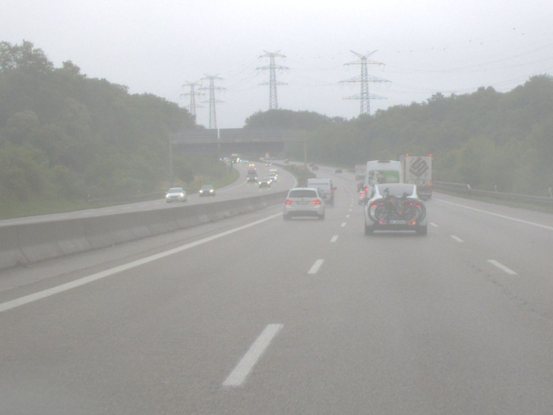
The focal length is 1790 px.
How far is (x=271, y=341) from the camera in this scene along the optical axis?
17.5 metres

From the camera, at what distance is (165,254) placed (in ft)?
123

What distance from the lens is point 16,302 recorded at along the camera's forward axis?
925 inches

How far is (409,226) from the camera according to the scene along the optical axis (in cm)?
5207

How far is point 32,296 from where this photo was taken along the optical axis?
2453 cm
